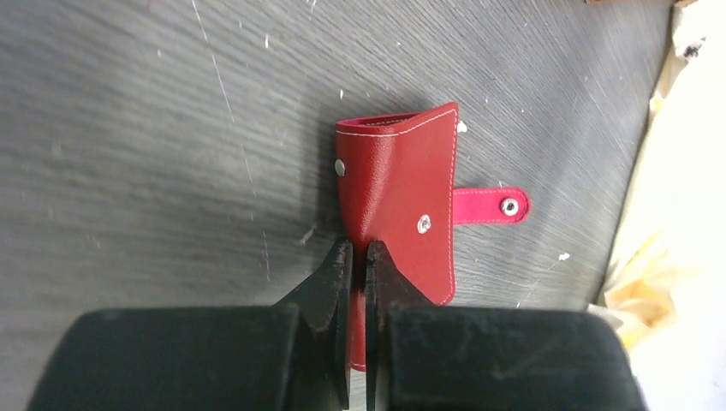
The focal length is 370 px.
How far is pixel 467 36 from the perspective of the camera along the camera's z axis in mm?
186

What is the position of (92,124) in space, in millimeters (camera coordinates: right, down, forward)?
(-70, -22, 95)

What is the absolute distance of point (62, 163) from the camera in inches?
3.67

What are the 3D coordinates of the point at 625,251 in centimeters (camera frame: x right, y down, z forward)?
(33.4, 5.5, 46.6)

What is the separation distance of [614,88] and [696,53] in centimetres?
15.8

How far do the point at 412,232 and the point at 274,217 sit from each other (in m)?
0.057

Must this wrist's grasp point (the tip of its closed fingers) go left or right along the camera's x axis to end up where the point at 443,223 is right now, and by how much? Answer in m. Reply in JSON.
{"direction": "right", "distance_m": 0.041}

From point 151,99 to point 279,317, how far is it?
0.310ft

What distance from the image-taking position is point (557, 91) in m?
0.265

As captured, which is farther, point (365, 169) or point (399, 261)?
point (399, 261)

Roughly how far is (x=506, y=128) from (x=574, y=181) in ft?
0.469

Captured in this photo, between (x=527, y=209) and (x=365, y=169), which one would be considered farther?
(x=527, y=209)

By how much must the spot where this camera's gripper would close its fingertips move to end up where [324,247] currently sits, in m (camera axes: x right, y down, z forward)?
(-0.014, -0.001, 0.006)

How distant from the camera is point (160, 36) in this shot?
0.101 meters

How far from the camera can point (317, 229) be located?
0.151m

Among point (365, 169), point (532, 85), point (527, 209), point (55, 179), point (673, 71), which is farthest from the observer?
point (673, 71)

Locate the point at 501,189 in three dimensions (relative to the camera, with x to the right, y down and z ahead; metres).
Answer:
(0.077, -0.010, 0.204)

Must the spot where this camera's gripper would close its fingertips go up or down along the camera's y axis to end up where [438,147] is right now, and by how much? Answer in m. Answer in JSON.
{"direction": "up", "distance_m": 0.043}

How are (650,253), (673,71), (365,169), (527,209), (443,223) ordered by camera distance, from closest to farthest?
(365,169) < (443,223) < (527,209) < (673,71) < (650,253)

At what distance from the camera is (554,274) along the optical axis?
349 millimetres

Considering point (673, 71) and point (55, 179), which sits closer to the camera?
point (55, 179)

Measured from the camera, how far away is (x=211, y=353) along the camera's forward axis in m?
0.032

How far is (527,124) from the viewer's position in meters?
0.247

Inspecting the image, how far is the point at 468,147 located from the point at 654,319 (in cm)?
38.4

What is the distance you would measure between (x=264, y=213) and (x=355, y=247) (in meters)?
0.036

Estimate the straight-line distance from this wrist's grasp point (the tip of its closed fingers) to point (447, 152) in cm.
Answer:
6.0

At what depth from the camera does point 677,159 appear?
441 mm
